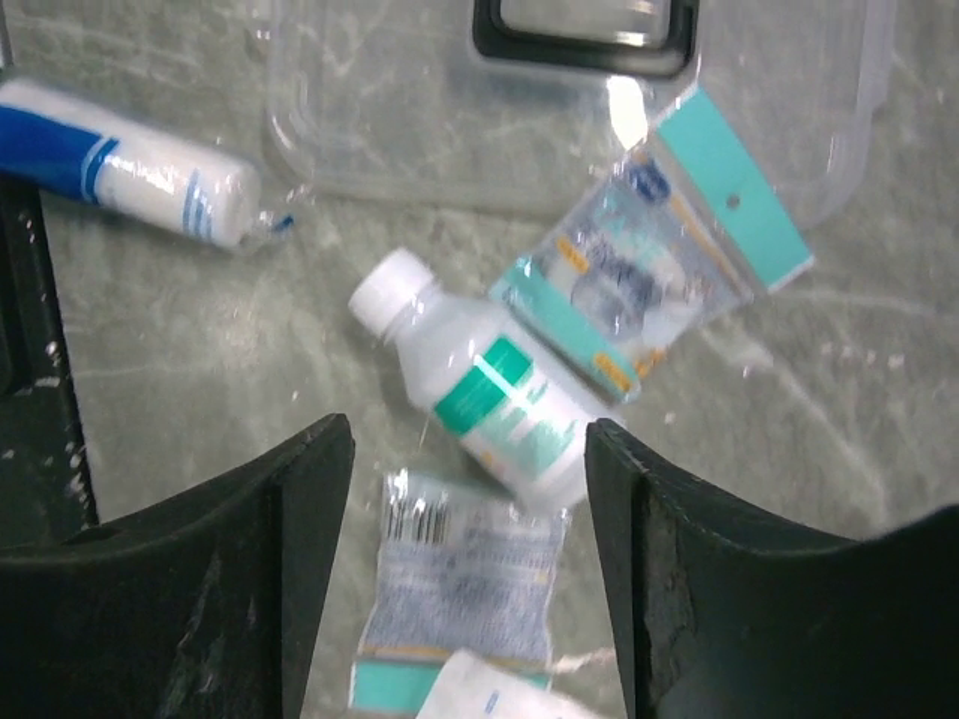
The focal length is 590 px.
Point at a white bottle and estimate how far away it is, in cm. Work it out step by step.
Pixel: (477, 373)
Edges: (442, 423), (526, 331)
Apparent size = √((526 - 442)² + (423 - 331)²) = 125 px
Real size ≈ 4.1 cm
Distance = focal length × real size / apparent size = 590 × 4.1 / 125 = 19.4 cm
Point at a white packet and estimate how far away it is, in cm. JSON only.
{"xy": [471, 689], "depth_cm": 21.6}
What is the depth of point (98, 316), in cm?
22.0
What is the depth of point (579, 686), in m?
0.237
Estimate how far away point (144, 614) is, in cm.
6.3
